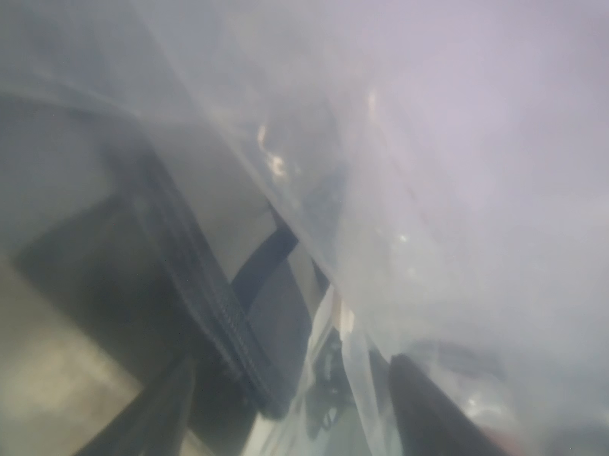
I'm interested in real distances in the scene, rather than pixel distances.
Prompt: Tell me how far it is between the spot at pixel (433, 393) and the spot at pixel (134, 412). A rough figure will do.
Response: Somewhere around 8 centimeters.

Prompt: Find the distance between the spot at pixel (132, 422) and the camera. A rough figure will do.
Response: The camera is 6 centimeters from the spot at pixel (132, 422).

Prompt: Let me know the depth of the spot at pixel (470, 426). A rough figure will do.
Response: I'd estimate 7 centimeters.

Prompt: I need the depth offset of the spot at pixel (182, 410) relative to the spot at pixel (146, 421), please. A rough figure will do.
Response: The gap is 2 centimeters.

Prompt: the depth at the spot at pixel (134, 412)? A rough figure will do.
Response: Roughly 6 centimeters from the viewpoint.

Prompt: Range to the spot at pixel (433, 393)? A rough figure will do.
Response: Estimated at 8 centimeters.

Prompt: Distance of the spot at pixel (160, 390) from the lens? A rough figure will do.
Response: The depth is 7 centimeters.

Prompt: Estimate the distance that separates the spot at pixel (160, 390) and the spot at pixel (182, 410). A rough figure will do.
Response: I'd say 2 centimeters.

